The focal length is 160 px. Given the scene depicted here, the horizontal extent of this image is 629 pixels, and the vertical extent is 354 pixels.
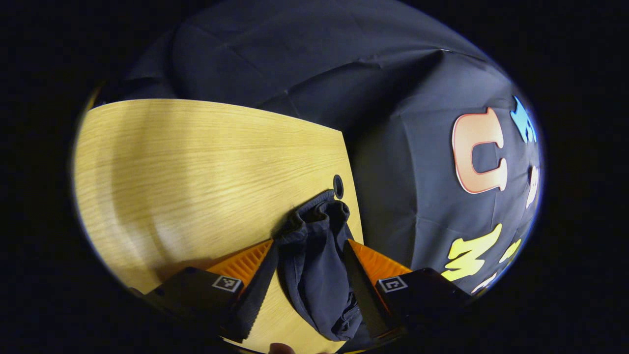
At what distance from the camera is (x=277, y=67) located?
0.36 meters

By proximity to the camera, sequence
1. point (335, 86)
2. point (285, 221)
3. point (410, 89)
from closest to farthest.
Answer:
point (285, 221), point (410, 89), point (335, 86)

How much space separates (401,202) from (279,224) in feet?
1.26

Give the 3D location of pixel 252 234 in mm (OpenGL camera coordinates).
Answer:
(-56, -56, -127)

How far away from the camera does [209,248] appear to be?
8.7cm

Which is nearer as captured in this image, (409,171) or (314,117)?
(409,171)

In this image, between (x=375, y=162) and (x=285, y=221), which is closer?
(x=285, y=221)

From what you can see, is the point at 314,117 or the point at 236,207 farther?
the point at 314,117

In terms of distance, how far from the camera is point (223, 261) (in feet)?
0.27

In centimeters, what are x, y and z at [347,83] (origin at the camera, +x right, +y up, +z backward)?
(10.7, 35.4, -41.1)

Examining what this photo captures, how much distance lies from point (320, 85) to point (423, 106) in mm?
340

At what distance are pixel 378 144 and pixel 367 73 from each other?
0.28 meters

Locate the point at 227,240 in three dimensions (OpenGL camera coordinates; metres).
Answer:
(-0.070, -0.055, -0.103)

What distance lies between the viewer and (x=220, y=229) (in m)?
0.10

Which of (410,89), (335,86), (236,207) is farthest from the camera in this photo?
(335,86)

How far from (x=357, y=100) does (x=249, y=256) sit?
0.52m

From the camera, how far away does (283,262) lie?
0.14 meters

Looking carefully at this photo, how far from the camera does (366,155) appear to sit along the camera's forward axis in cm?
43.6

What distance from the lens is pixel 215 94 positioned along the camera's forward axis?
1.343ft

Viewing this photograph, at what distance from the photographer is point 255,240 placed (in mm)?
127

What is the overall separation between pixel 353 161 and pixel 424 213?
28.9 cm

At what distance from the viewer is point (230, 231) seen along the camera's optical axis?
10.8cm

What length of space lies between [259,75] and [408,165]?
0.56m
